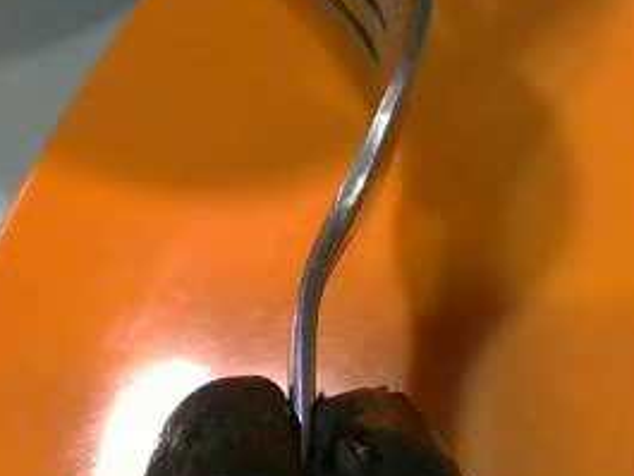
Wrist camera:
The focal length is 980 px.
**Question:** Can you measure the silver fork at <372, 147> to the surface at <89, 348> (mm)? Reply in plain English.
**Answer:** Taking depth into account, the silver fork at <372, 147> and the surface at <89, 348> are 43 millimeters apart.

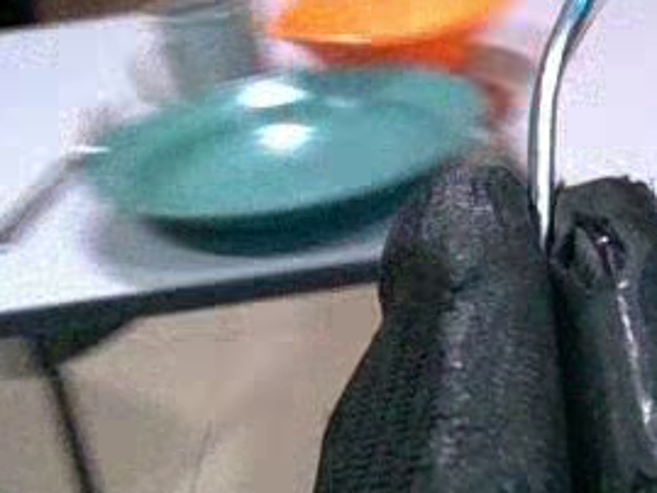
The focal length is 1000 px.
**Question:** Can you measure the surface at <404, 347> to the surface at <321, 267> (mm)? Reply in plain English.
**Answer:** Taking depth into account, the surface at <404, 347> and the surface at <321, 267> are 412 millimeters apart.

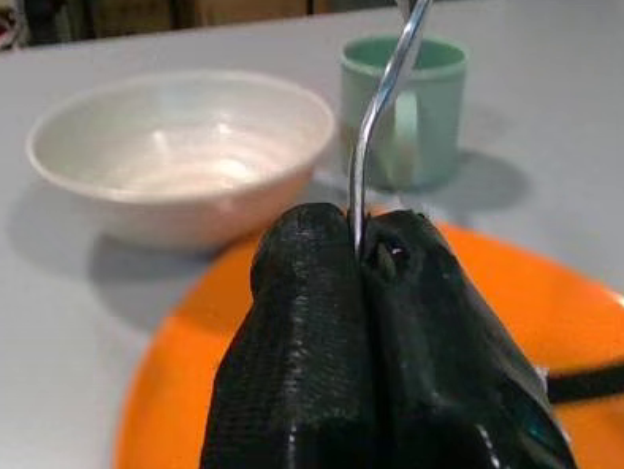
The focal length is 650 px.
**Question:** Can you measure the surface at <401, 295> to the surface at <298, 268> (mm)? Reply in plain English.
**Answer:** Taking depth into account, the surface at <401, 295> and the surface at <298, 268> are 12 millimeters apart.

